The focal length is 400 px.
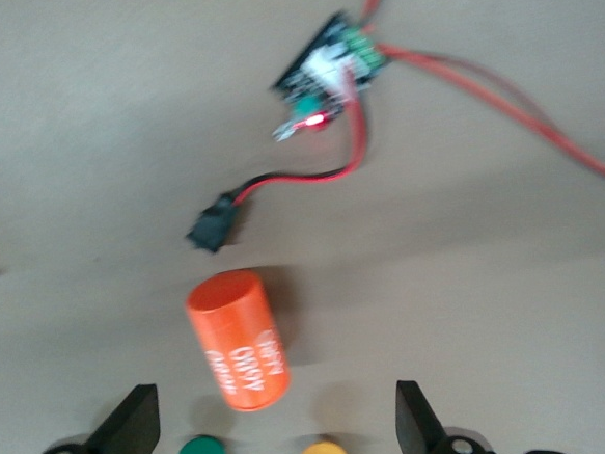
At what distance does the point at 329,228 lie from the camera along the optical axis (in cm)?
24.5

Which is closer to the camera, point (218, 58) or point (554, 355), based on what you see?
point (218, 58)

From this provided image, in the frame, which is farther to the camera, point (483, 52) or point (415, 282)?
point (415, 282)

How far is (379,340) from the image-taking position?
27.4 cm

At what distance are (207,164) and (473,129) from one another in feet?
0.49

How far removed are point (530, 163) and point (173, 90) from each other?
0.20 m

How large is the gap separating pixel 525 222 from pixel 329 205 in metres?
0.11

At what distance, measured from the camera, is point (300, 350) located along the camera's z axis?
0.937 ft

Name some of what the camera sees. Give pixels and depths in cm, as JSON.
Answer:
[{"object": "orange cylinder", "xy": [237, 340], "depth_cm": 23.5}]

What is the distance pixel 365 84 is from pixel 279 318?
0.16 meters

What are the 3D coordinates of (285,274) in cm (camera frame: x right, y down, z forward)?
(-1.1, 3.1, 26.2)

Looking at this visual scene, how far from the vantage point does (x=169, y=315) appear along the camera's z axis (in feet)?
0.94

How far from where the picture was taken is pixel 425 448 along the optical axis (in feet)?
0.36

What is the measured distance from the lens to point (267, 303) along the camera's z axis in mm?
272

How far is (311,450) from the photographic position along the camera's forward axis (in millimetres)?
305

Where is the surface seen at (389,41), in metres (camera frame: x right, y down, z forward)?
(0.043, -0.092, 0.201)

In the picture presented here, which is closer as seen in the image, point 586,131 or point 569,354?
point 586,131

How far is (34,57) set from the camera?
0.22m
